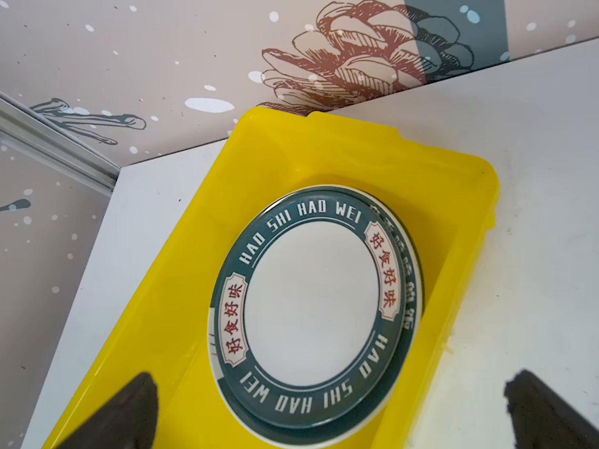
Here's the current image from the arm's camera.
Looking through the camera, point 588,218 is about 0.257 m away.
The yellow rectangular plastic bin near 456,184 is at a depth of 0.231 m.
Between point 262,8 and point 111,222, the nearer to the camera turns out to be point 262,8.
The estimated depth of point 552,218 from the camera is 0.270 m.
